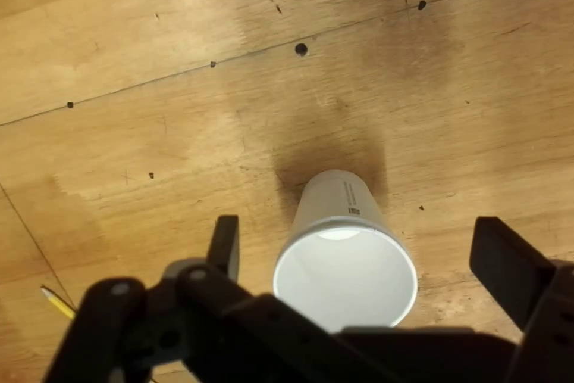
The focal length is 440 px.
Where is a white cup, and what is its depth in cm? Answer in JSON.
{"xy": [345, 280], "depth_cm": 32.7}
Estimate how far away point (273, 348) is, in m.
0.082
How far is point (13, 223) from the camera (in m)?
0.418
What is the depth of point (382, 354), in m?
0.087
